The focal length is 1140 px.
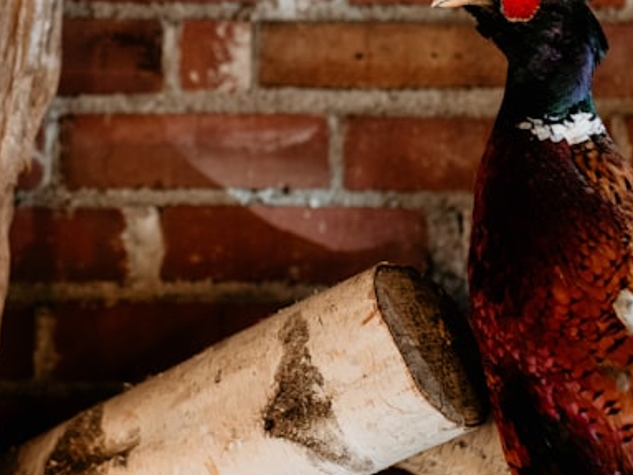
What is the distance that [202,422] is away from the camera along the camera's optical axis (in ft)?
3.14

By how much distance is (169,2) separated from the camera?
47.0 inches

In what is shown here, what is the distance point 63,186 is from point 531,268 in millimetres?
530

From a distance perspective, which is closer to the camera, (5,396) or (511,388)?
(511,388)

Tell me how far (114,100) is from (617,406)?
1.97 feet

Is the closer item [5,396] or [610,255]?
[610,255]

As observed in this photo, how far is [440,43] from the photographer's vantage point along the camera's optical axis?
1.23 metres

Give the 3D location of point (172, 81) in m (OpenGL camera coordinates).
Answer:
(-0.15, 0.16, -1.19)

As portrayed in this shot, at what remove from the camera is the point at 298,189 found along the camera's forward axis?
1.21 metres

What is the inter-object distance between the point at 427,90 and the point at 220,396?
44 cm

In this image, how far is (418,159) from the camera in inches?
48.4

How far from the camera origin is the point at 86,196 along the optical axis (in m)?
1.18

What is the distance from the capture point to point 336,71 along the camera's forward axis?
122 centimetres

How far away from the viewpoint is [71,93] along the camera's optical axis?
118cm

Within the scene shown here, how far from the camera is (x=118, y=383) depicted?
1.19 meters

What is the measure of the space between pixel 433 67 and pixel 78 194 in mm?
399

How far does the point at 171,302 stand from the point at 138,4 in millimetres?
318

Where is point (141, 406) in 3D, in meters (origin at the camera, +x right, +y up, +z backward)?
(-0.15, -0.15, -1.00)

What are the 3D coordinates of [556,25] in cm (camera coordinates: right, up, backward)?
(18, 16, -91)

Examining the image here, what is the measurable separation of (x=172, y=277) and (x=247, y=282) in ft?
0.26
